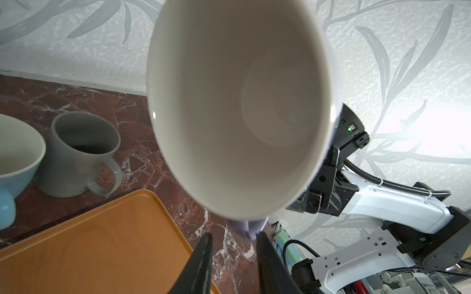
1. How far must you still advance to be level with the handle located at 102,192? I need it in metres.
0.162 metres.
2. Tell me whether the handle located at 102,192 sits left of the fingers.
Yes.
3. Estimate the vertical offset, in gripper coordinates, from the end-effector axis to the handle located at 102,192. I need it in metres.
Down: 0.106 metres.
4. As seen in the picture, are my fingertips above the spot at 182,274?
Yes.
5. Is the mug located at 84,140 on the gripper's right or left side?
Left.
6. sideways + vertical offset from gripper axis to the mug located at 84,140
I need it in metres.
Left: 0.252 metres, then down: 0.029 metres.
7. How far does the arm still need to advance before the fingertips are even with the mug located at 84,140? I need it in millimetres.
196 millimetres.
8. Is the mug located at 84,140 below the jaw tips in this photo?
No.
